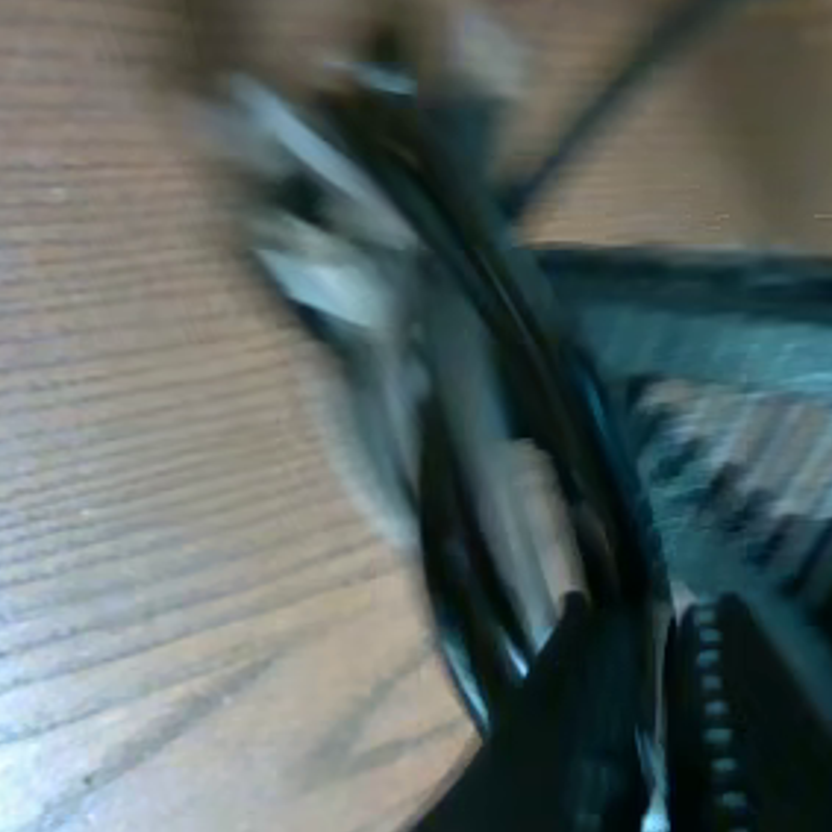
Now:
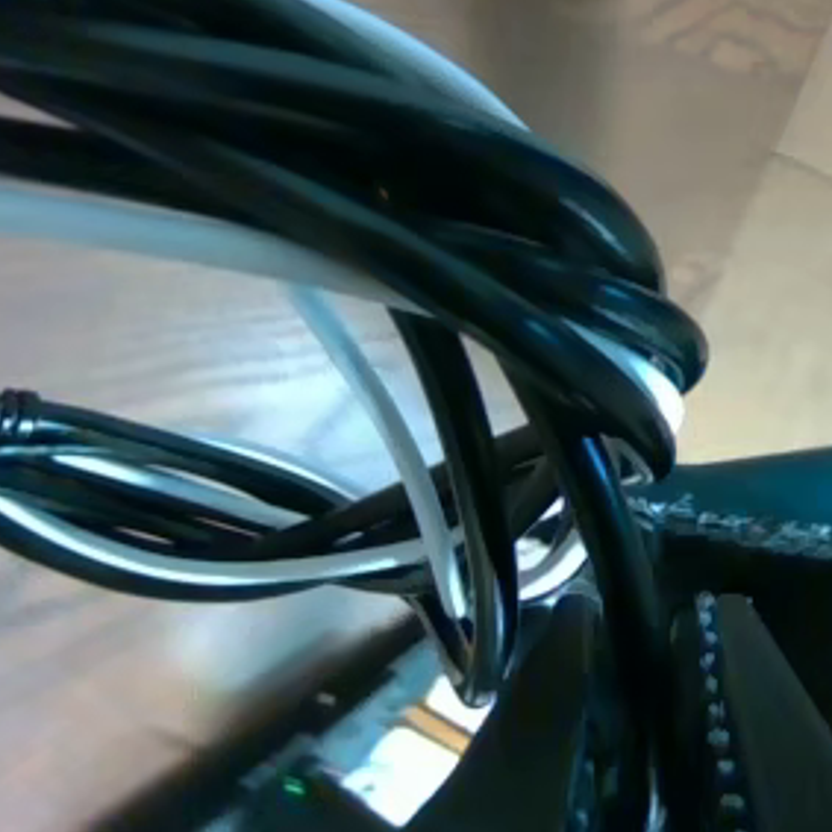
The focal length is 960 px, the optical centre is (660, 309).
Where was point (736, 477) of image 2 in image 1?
moved
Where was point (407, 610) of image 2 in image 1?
hidden
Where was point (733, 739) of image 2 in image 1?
on the gripper
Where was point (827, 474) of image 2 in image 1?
moved
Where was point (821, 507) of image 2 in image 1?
moved
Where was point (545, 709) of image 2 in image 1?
on the gripper
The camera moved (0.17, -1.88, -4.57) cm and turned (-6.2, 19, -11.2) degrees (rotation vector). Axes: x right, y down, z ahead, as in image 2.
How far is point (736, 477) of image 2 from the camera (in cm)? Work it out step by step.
Same point in image 1: it moved, so can't triangulate
Depth ≈ 16.1 cm
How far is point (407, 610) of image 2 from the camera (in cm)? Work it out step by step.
Same point in image 1: hidden, so can't triangulate
Depth ≈ 60.4 cm
